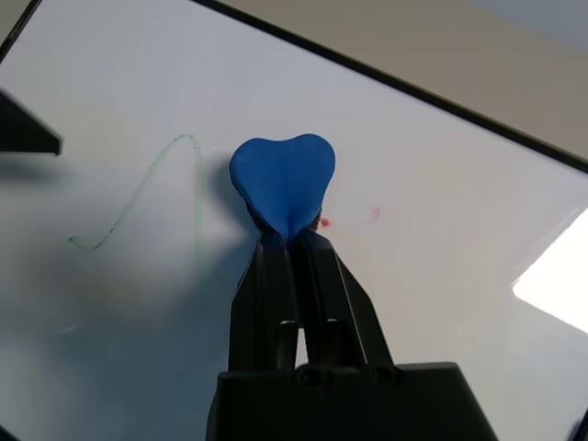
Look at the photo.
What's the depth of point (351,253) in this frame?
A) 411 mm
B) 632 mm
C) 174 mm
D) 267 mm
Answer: C
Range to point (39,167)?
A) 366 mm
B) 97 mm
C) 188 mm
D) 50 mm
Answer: C
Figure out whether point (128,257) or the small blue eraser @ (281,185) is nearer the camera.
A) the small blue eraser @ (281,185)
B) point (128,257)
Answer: A
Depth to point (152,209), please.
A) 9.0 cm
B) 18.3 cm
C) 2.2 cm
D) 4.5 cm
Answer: B
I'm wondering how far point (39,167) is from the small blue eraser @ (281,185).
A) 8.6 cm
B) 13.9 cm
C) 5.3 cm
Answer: B
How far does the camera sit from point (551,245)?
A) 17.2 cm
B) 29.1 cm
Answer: A
